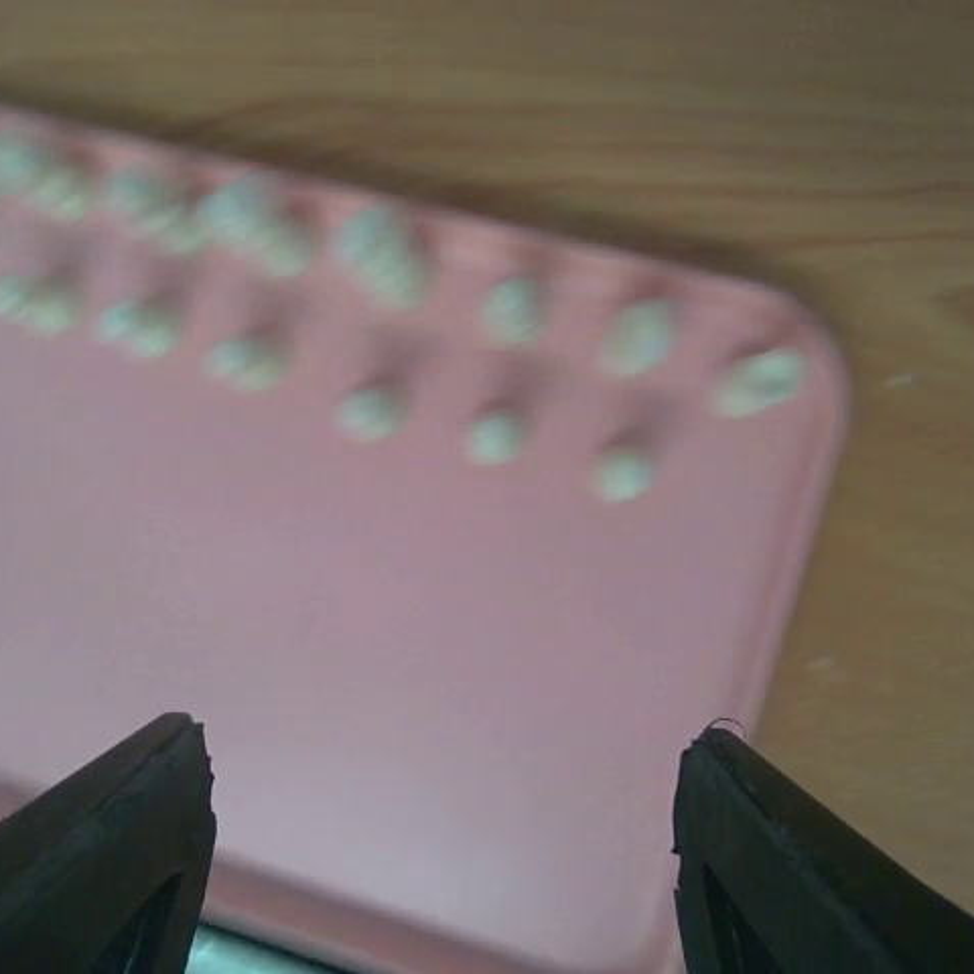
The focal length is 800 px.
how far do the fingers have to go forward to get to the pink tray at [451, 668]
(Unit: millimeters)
122 mm.
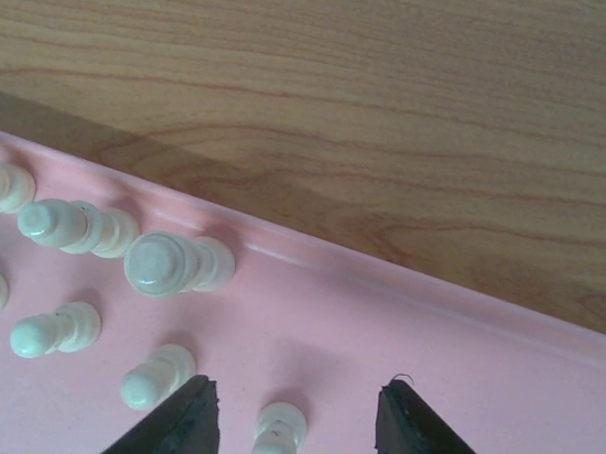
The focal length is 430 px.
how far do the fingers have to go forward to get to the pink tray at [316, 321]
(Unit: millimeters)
44 mm.
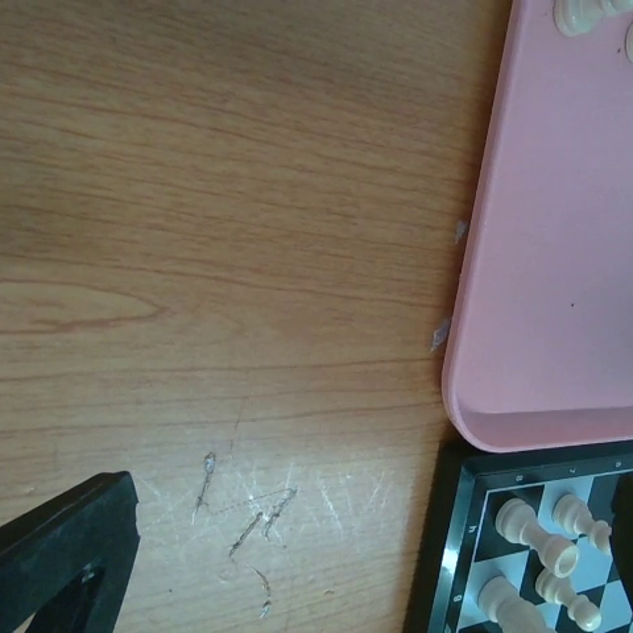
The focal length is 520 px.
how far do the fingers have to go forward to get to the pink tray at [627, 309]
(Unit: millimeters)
146 mm.
